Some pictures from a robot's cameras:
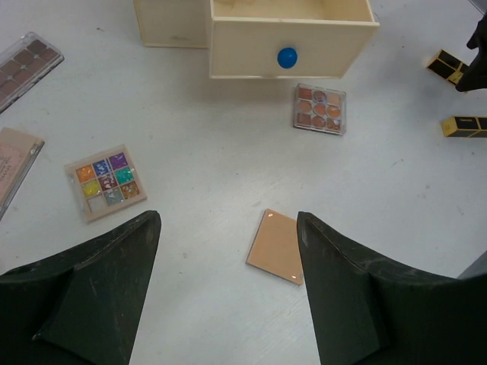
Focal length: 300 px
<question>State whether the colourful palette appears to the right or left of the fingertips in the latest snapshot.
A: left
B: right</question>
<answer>A</answer>
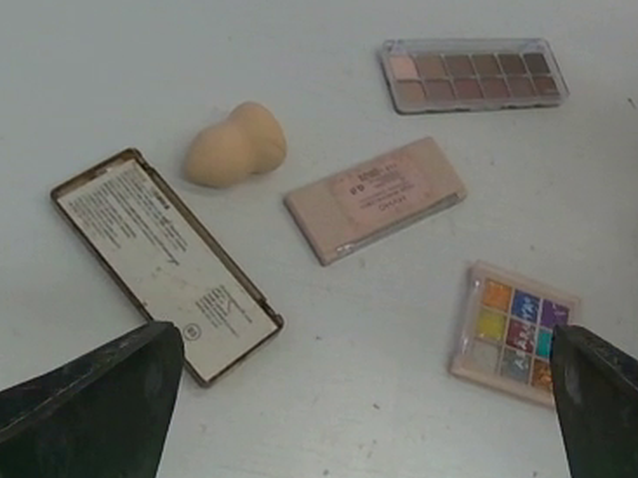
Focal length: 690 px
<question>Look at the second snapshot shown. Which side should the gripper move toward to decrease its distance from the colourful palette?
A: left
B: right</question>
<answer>B</answer>
